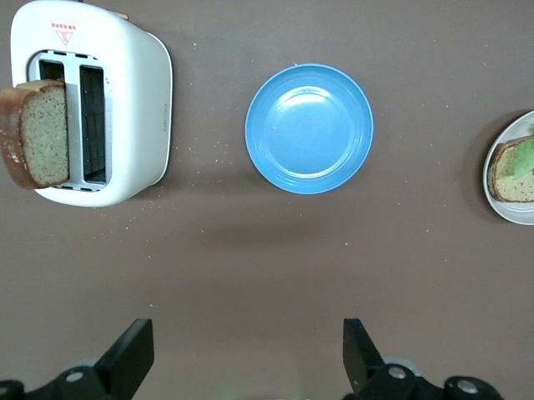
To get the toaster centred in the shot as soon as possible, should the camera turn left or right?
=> left
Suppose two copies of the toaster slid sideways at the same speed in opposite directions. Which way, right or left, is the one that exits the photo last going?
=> right
